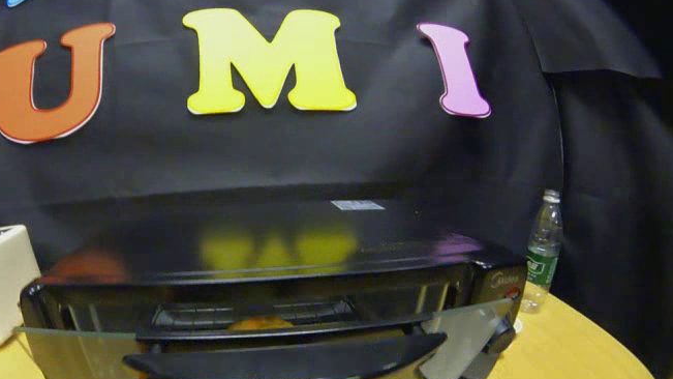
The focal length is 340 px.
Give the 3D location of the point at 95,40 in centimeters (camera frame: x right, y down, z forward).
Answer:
(-42.4, -37.5, 47.1)

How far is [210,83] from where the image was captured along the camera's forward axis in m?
0.554

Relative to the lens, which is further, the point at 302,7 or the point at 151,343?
the point at 302,7

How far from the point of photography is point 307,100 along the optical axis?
614 millimetres

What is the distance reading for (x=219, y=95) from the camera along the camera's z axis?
56.0 centimetres

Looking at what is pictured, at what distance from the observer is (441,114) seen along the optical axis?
71.0 cm

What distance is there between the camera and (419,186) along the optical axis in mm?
704

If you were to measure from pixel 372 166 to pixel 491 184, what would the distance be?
339 millimetres

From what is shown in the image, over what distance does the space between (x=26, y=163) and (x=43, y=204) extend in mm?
107

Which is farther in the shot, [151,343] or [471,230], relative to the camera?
[471,230]

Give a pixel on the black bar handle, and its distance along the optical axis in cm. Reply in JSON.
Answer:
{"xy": [284, 368], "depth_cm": 10.0}

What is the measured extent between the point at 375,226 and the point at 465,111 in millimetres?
603

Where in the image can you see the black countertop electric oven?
(273, 308)

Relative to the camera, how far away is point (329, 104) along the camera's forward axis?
0.629m

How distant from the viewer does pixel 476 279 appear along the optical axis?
0.180m

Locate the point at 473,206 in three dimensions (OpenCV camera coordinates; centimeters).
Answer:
(34.1, 2.9, 76.4)

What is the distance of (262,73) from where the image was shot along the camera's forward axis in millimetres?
585

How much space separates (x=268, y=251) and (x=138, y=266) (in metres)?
0.076

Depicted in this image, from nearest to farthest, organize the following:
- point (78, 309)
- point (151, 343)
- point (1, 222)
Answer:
point (151, 343) < point (78, 309) < point (1, 222)
